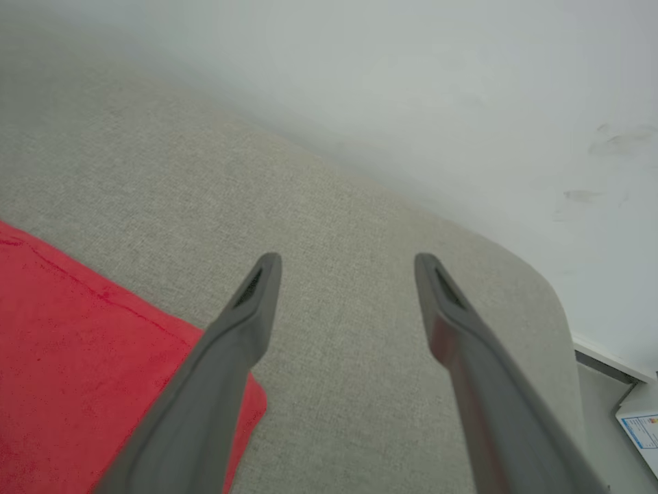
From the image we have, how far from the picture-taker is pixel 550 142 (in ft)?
1.397

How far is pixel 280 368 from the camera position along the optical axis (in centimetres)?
23.3

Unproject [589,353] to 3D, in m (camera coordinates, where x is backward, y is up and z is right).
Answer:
(-0.705, -0.234, 0.575)

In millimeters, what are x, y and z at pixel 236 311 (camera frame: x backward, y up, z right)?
(-84, -16, -23)

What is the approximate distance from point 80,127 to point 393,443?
0.362 metres

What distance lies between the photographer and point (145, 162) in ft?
0.961

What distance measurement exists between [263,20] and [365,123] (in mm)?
190

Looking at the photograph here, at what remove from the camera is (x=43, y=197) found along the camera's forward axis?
0.248m

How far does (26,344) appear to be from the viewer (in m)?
0.195

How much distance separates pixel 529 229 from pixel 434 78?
29.5 centimetres

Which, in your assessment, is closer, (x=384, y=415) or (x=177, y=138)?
(x=384, y=415)

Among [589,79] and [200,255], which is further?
[589,79]

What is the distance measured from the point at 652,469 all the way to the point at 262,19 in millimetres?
1219

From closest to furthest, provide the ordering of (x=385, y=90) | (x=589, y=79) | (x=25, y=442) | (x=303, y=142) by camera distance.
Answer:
(x=25, y=442), (x=589, y=79), (x=385, y=90), (x=303, y=142)

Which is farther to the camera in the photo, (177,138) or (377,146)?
(377,146)

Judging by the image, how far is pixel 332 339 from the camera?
25.6cm

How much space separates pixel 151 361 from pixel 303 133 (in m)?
0.431

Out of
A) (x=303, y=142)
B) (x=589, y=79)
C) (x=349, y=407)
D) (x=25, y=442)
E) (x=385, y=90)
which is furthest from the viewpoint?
(x=303, y=142)

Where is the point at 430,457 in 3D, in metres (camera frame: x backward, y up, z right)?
(-0.234, -0.150, 0.072)

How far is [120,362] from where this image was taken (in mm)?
202

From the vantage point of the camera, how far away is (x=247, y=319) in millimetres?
84

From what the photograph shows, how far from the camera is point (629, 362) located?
704 millimetres

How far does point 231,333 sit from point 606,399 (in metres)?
1.035
